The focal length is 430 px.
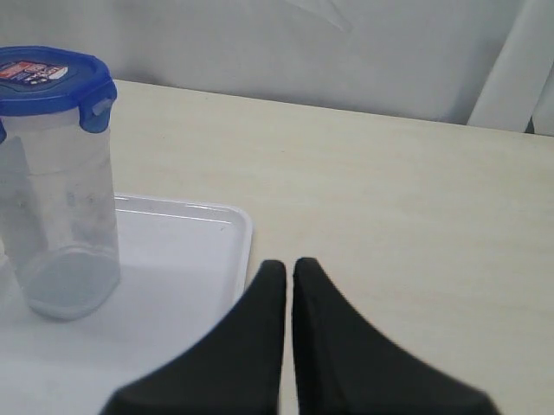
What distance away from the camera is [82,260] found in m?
0.295

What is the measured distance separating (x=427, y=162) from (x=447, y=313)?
28.3 centimetres

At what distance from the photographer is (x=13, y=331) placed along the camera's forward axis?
30.2 centimetres

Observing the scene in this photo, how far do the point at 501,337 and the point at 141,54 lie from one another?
627 millimetres

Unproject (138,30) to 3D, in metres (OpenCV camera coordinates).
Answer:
(-0.216, -0.250, 0.671)

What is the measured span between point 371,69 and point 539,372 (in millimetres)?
497

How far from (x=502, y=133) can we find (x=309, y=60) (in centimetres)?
34.8

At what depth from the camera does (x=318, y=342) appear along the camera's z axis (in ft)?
0.243

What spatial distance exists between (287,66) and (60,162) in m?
0.510

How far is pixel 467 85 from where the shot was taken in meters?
0.703

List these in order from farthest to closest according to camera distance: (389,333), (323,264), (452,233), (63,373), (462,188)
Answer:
(462,188), (452,233), (323,264), (389,333), (63,373)

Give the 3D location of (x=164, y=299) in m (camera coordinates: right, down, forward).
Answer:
(-0.089, 0.087, 0.342)

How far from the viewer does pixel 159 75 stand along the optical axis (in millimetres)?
712

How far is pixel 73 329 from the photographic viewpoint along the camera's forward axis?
31.0cm

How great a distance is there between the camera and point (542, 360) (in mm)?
338

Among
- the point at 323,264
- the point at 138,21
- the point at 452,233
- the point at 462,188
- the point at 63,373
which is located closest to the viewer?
the point at 63,373

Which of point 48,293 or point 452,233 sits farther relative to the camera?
point 452,233

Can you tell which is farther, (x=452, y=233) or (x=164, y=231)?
(x=452, y=233)

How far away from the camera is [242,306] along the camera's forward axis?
3.48 inches

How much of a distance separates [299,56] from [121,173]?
13.94 inches

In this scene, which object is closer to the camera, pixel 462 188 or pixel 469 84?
pixel 462 188

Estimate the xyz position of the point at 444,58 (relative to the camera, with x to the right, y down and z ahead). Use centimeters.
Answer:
(26.5, -20.9, 67.9)

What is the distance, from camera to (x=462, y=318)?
36.4 cm
